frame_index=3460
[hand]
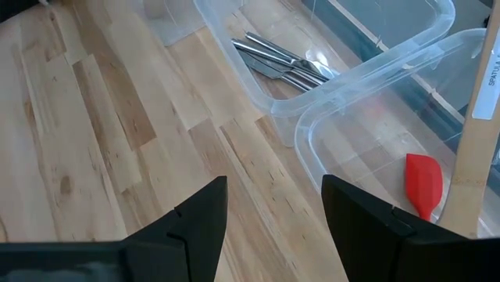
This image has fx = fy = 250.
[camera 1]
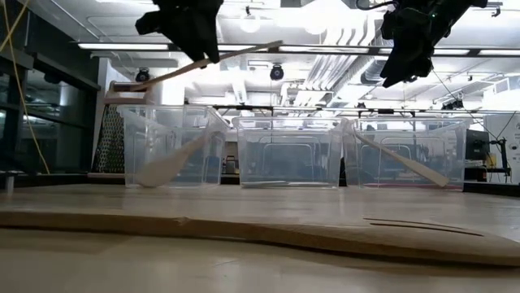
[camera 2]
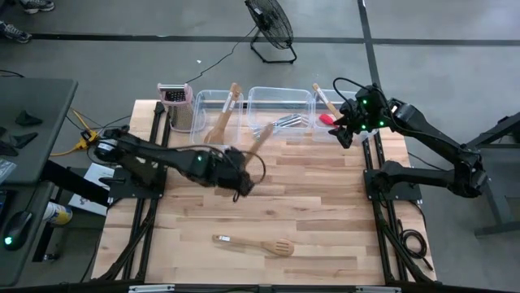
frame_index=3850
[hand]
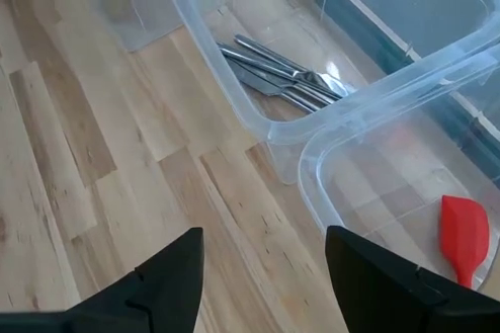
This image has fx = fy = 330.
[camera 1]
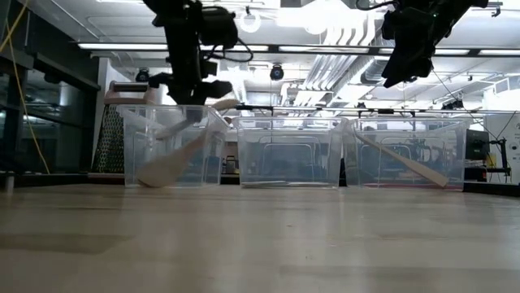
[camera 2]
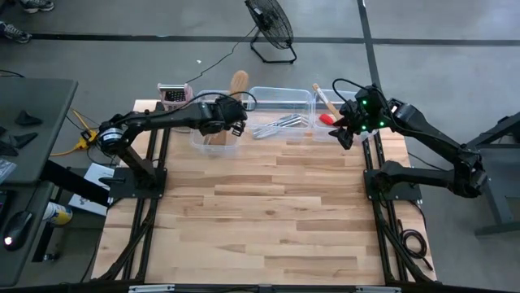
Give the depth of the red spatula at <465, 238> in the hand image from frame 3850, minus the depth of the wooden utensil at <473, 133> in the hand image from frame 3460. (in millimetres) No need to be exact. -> 88 mm
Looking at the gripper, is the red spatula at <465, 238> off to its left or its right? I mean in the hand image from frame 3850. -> Right
